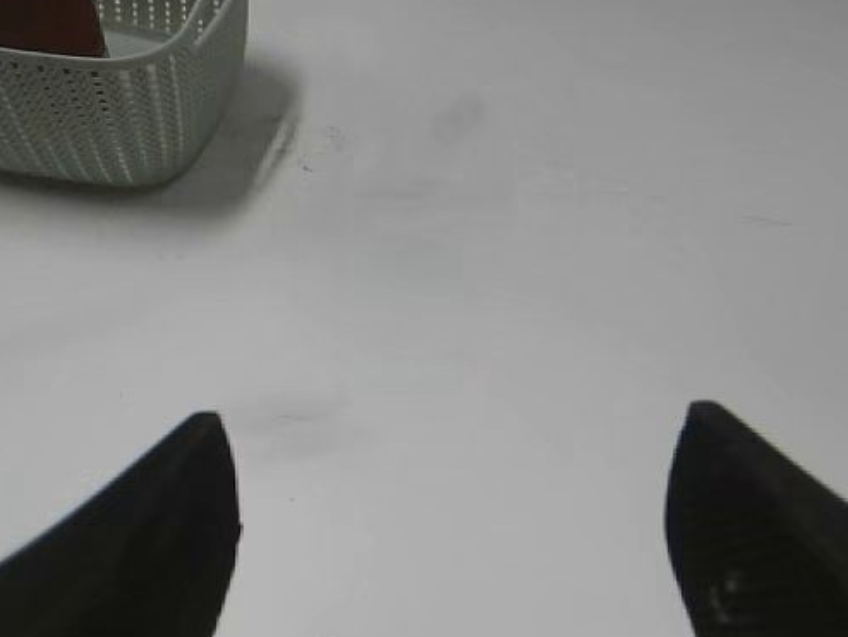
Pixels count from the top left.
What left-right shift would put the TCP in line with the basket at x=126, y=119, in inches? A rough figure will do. Maybe 6 in left.
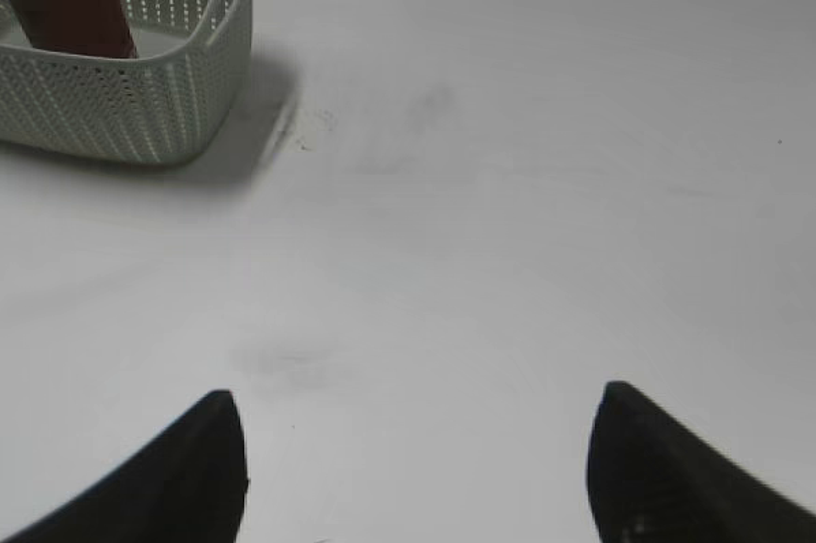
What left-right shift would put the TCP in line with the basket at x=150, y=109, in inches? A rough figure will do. Maybe 5 in left.
